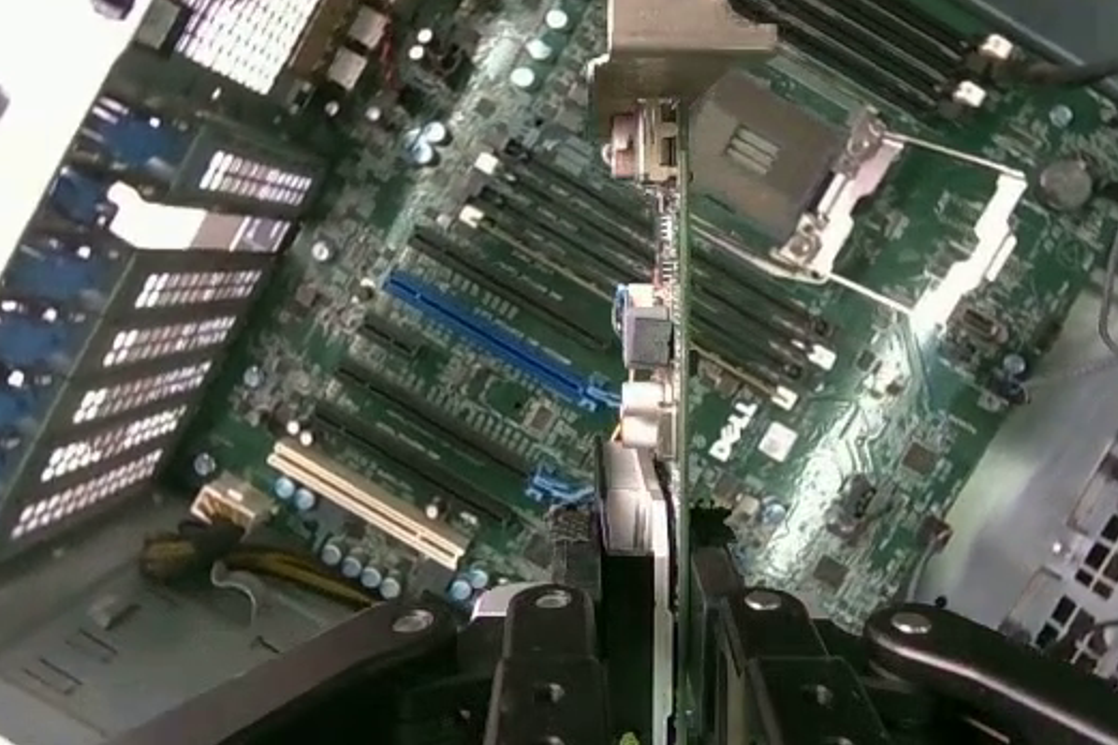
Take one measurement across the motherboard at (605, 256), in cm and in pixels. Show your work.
True size ≈ 30.4 cm
Edges: (300, 105), (986, 445)
Size in pixels = √((986 − 300)² + (445 − 105)²) = 766 px
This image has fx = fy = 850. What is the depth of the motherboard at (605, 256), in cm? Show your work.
Depth = focal length × true size ÷ size in pixels = 850 × 30.4 ÷ 766 = 33.7 cm
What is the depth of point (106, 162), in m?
0.227
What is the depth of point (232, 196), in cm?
27.1
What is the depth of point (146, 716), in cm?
23.4
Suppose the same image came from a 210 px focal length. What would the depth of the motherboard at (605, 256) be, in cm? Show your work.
Depth = focal length × true size ÷ size in pixels = 210 × 30.4 ÷ 766 = 8.3 cm
